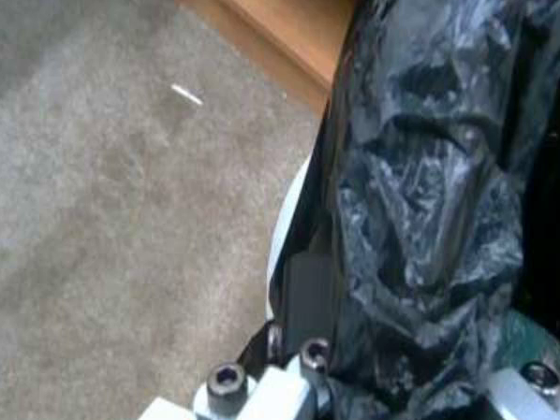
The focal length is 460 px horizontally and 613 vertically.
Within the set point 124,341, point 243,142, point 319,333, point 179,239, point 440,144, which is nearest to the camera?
point 440,144

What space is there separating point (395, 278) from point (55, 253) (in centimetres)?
55.2

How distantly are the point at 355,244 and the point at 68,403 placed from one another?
493 mm

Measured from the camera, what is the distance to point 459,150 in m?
0.08

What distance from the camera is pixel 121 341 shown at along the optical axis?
53.4cm

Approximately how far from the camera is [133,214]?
0.61 m

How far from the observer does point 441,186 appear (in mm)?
79

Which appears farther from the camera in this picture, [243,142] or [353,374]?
[243,142]

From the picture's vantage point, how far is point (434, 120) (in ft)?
0.27

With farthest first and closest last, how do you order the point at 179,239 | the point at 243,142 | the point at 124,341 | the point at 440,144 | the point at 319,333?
the point at 243,142 → the point at 179,239 → the point at 124,341 → the point at 319,333 → the point at 440,144

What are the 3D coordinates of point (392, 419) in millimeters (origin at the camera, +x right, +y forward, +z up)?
(21, 80, -29)

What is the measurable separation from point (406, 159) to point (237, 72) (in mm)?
721

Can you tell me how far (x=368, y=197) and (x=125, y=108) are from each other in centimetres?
64.2

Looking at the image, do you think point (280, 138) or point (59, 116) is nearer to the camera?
point (59, 116)

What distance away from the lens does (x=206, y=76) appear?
0.75 metres

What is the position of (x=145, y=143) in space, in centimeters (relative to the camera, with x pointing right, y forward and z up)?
(-18.7, 65.8, 6.9)

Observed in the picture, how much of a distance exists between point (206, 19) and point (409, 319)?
2.557 ft

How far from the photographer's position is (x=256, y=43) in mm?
779

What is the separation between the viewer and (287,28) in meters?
0.77

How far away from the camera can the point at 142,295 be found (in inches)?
22.29

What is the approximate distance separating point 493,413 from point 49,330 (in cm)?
52.9

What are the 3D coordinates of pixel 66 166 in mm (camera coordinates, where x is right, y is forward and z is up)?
(-271, 603, 40)

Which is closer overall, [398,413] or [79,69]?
[398,413]
